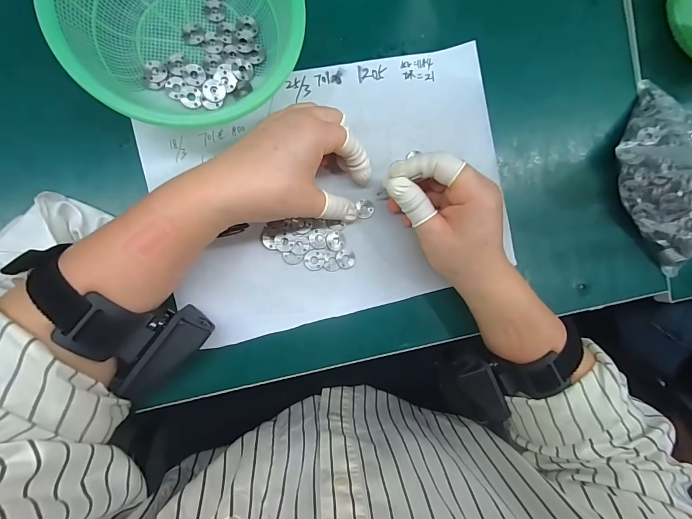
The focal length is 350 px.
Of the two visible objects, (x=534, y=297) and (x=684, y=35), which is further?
(x=684, y=35)

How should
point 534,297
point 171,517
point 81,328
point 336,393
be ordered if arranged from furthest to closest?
1. point 336,393
2. point 534,297
3. point 171,517
4. point 81,328

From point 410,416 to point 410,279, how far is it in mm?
193

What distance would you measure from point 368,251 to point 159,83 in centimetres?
21.3

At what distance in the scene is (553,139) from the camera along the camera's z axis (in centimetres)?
33.5

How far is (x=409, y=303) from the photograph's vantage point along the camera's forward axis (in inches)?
12.51

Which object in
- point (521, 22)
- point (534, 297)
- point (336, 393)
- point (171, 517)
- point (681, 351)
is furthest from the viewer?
point (681, 351)

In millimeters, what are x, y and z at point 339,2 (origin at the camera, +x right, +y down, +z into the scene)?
(-6, -221, 302)

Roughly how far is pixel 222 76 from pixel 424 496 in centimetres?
35.7

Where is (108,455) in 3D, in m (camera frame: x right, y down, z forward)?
(-0.155, 0.128, 0.231)

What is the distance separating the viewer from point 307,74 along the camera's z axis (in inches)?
11.66

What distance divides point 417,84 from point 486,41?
3.17 inches

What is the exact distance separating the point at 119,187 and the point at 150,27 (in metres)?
0.126

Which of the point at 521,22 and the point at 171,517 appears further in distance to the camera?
the point at 521,22

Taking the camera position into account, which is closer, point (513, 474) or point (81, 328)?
point (81, 328)

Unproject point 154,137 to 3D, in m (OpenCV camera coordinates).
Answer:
(-0.150, -0.095, 0.276)

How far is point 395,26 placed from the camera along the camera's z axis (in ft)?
1.024

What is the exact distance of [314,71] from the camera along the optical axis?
11.69 inches

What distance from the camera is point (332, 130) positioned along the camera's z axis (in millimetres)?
244

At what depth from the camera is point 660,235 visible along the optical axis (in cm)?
33.3

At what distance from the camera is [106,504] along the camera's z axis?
223 mm

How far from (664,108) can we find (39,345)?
0.523 metres

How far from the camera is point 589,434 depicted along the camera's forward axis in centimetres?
27.9
